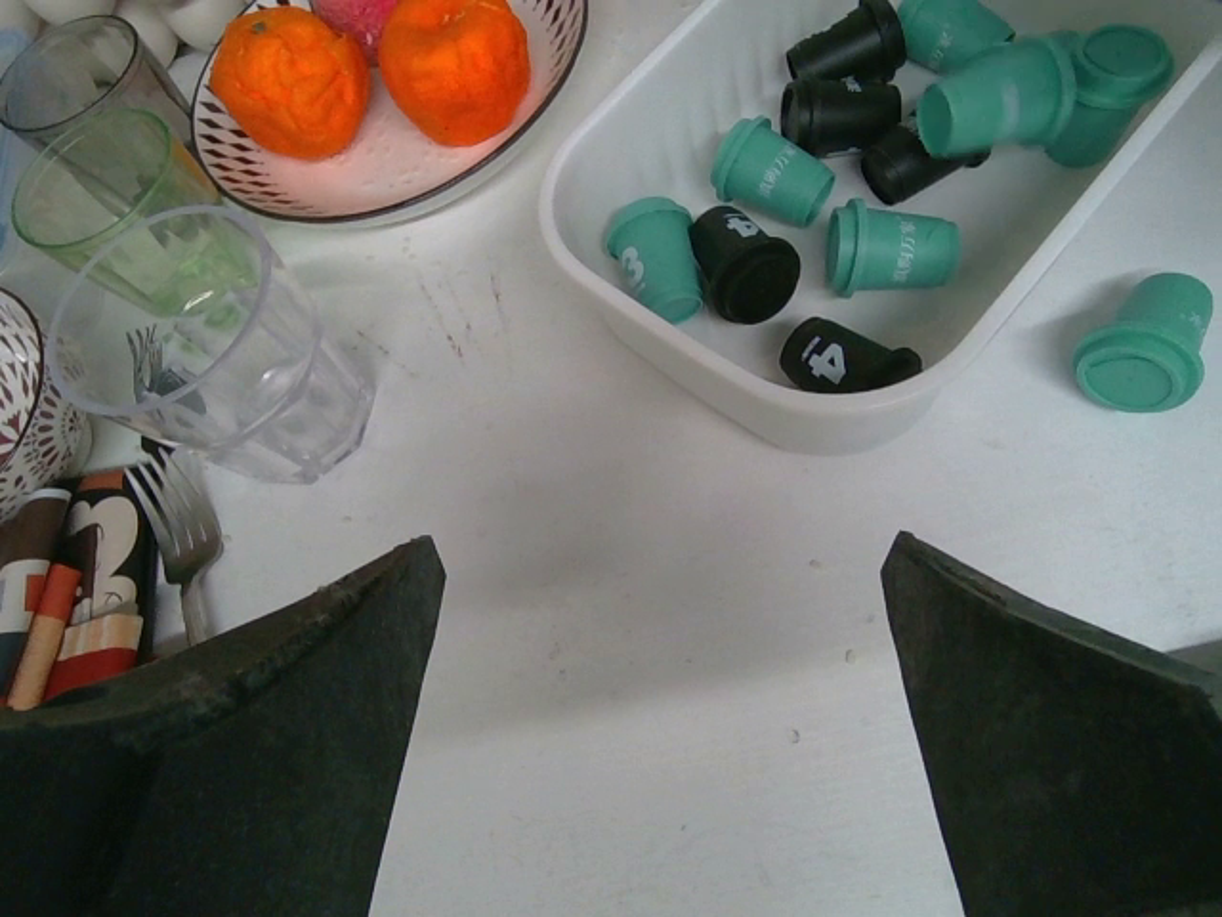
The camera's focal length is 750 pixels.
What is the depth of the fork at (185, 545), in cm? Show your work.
Actual size ≈ 2.5 cm
Opposite edges: (163, 554), (221, 533)
Size in pixels = √((221 - 163)² + (554 - 533)²) = 62 px
Depth = focal length × actual size / size in pixels = 750 × 2.5 / 62 = 30.2 cm
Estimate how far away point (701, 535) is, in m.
0.270
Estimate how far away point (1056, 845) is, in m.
0.088
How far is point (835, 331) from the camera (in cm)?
26.1
